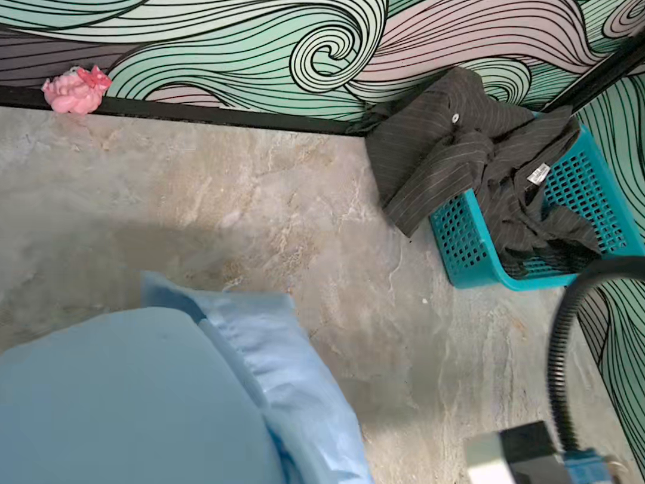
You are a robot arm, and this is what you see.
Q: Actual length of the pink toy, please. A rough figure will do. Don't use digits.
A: Seven centimetres.
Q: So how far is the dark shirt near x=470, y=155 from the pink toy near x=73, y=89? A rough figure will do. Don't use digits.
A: Forty-six centimetres.
